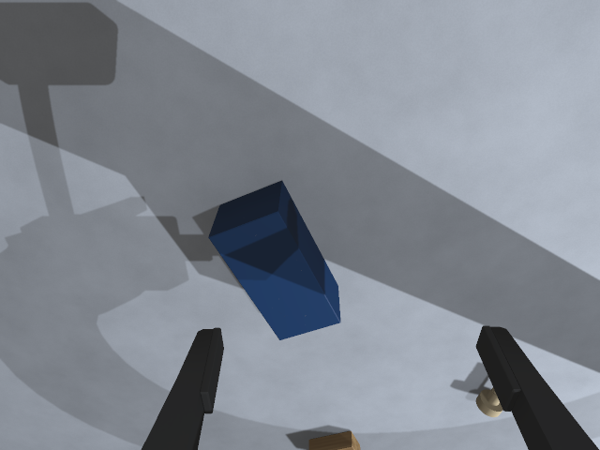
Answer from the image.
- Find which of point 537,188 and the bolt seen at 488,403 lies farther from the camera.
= bolt seen at 488,403
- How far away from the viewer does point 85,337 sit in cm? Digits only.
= 37.9
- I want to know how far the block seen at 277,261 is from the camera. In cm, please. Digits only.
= 27.3
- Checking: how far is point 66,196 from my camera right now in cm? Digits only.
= 29.7
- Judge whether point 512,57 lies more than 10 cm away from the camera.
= yes
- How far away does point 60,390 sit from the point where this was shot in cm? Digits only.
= 42.3
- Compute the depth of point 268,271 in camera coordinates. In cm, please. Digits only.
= 27.8
